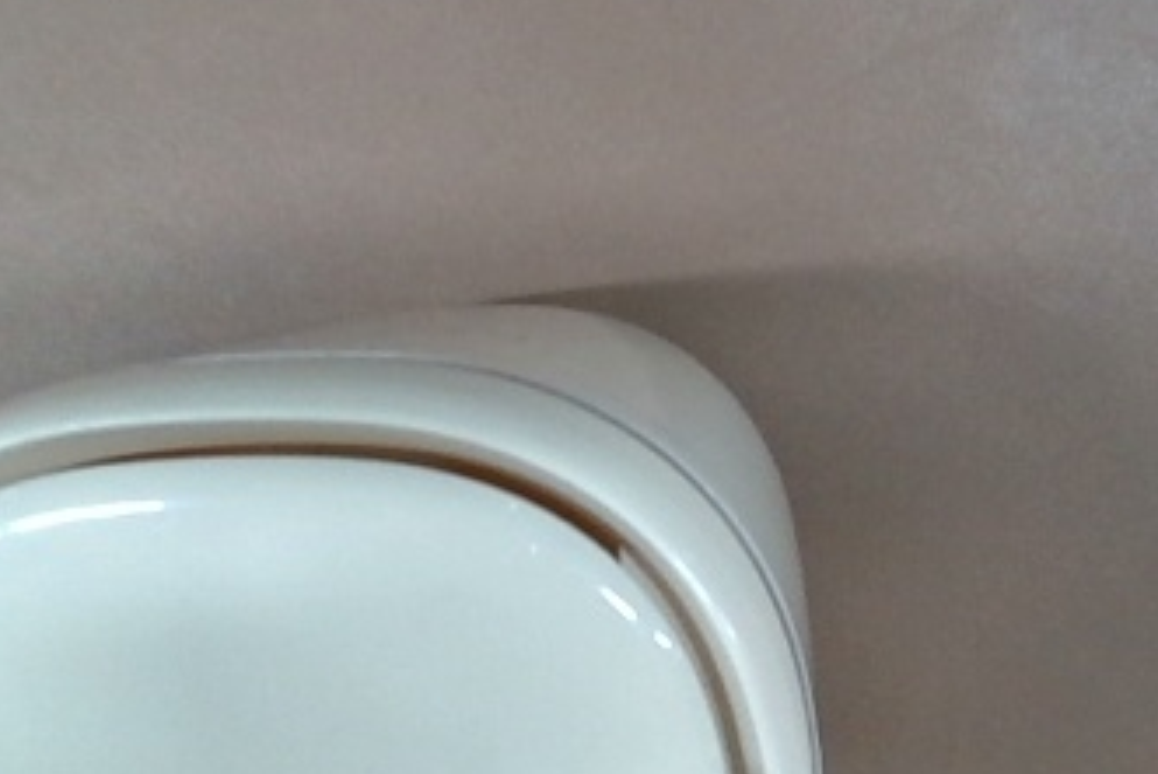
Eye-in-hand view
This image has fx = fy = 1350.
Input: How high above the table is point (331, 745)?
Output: 14.8 cm
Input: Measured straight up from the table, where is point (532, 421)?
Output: 13.8 cm
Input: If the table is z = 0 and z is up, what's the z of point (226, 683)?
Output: 14.7 cm
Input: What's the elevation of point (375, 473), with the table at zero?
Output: 14.7 cm
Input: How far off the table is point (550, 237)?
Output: 0.0 cm
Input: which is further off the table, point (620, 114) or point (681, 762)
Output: point (681, 762)
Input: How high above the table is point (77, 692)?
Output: 14.6 cm
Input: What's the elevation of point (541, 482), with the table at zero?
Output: 14.3 cm
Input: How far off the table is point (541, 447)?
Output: 14.1 cm
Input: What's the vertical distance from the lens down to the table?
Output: 28.8 cm
